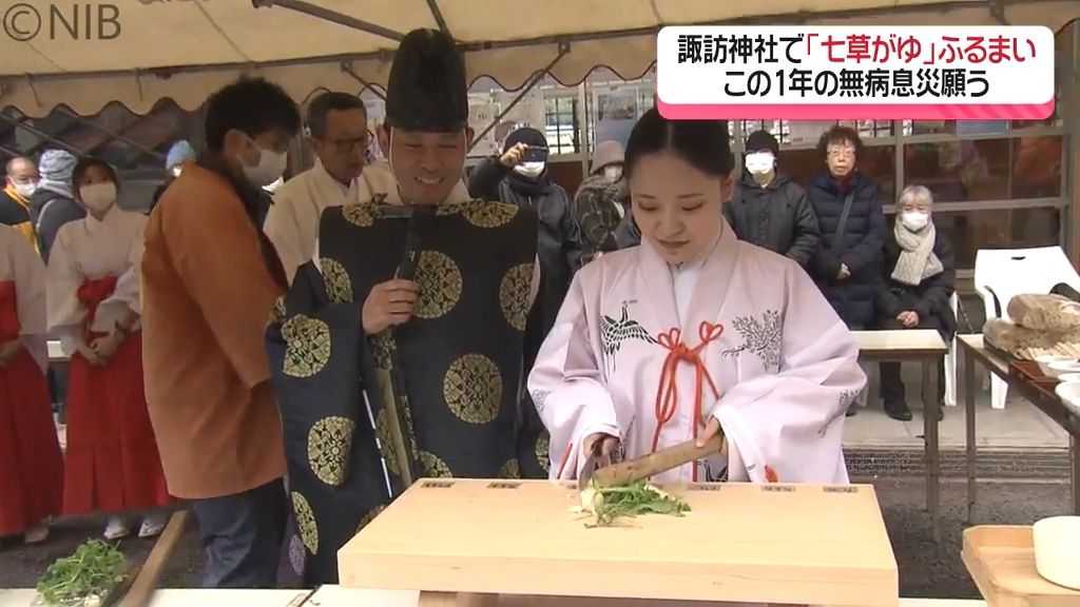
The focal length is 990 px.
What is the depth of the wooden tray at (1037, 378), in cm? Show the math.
Opposite edges: (1013, 359), (1054, 392)
Physical size ≈ 14.7 cm
Size in the image = sqrt((1054 - 1013)^2 + (392 - 359)^2) = 53 px
Distance from the camera = focal length * physical size / size in the image = 990 * 14.7 / 53 = 274.6 cm
